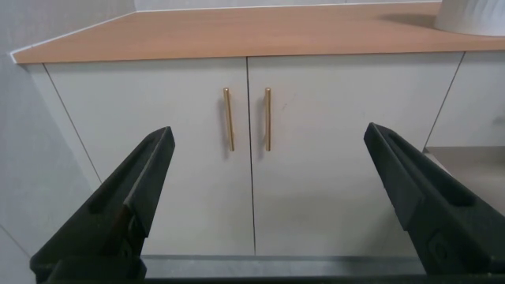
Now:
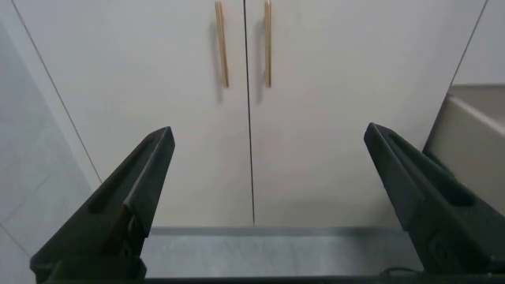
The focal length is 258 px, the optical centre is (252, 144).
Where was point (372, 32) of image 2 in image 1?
[356, 107]
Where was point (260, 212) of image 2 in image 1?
[261, 243]
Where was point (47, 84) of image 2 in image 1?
[75, 144]
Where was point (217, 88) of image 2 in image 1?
[223, 148]
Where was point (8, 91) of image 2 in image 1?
[45, 155]
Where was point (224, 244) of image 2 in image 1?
[228, 268]
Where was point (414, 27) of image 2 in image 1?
[393, 103]
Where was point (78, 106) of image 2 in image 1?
[101, 160]
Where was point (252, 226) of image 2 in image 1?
[254, 254]
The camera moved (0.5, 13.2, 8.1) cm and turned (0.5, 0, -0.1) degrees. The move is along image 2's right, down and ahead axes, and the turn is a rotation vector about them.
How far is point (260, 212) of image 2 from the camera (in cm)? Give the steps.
Match in image 1: (261, 243)
Lens distortion: small
With the camera's turn undone = (261, 243) rotated by (-0.5, 0, 0.1) degrees = (261, 246)
Shift in y = 246 - 212 = 34 px
Pixels from centre = 246 - 144 = 102 px
Depth = (focal length × move down - pixels from centre × move ahead) / shift = (258 × 13.2 - 102 × 8.1) / 34 = (3405.6 - 826.2) / 34 = 2579.4 / 34 = 75.9 cm
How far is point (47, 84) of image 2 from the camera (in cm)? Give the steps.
Match in image 1: (75, 144)
Lens distortion: small
With the camera's turn undone = (75, 144) rotated by (-0.5, 0, 0.1) degrees = (75, 146)
Shift in y = 146 - 84 = 62 px
Pixels from centre = 146 - 144 = 2 px
Depth = (focal length × move down - pixels from centre × move ahead) / shift = (258 × 13.2 - 2 × 8.1) / 62 = (3405.6 - 16.2) / 62 = 3389.4 / 62 = 54.7 cm
